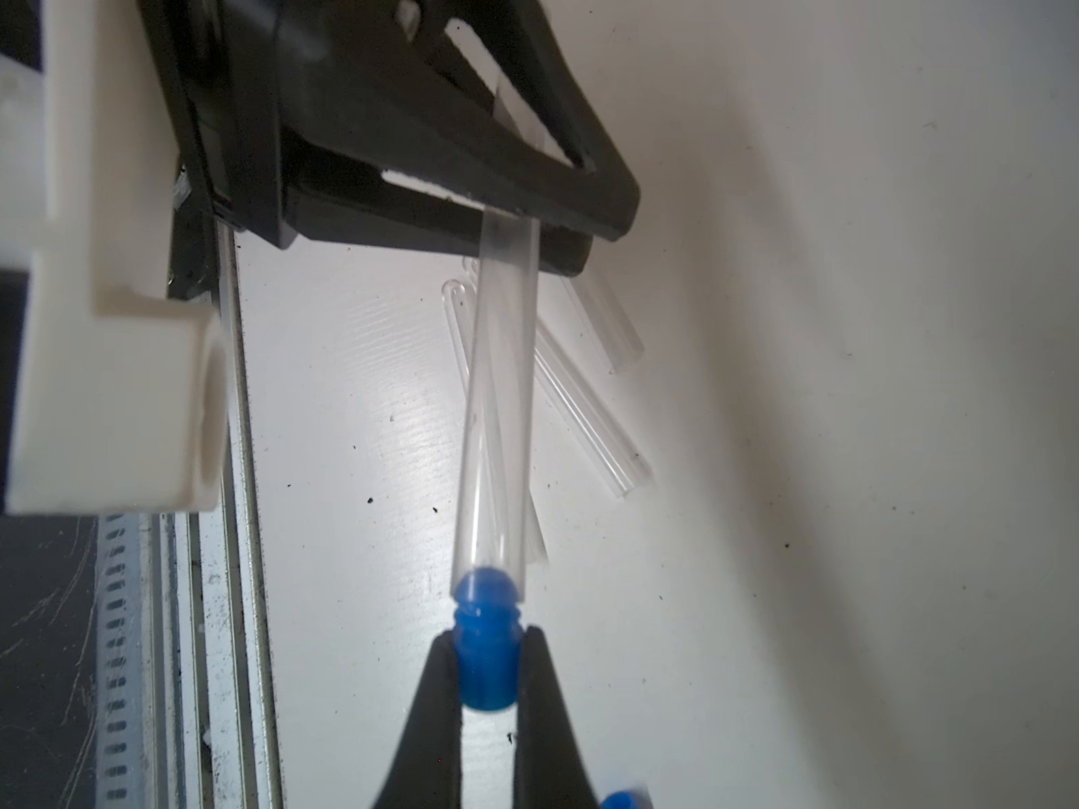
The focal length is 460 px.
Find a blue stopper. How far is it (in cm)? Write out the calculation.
Position in the image: (481, 631)
Edge pixels: (453, 639), (521, 639)
Size in the image = 521 - 453 = 68 px
Real size ~ 1.2 cm
Depth = focal length * real size / size in the image = 460 * 1.2 / 68 = 8.1 cm
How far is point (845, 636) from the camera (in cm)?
18.0
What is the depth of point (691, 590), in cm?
20.0
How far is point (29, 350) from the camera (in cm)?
6.2
